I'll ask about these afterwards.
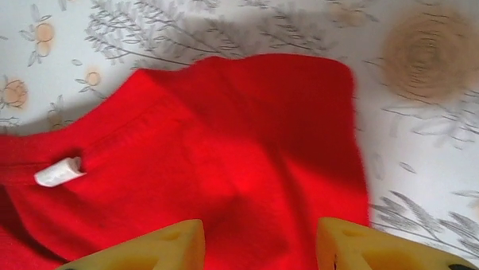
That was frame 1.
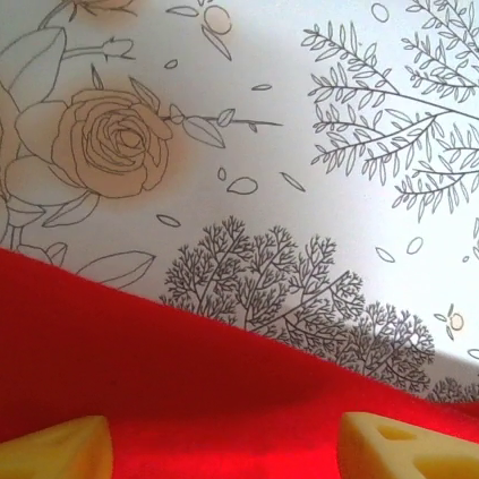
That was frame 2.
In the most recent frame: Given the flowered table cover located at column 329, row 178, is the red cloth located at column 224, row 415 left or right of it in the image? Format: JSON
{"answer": "left"}
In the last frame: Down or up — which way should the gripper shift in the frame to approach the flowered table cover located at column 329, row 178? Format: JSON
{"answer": "up"}
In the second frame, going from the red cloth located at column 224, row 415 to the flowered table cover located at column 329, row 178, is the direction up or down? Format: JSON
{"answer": "up"}
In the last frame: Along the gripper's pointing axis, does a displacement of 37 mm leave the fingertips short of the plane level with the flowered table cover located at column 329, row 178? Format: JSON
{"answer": true}
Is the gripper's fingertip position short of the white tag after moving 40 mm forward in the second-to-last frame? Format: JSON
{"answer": true}
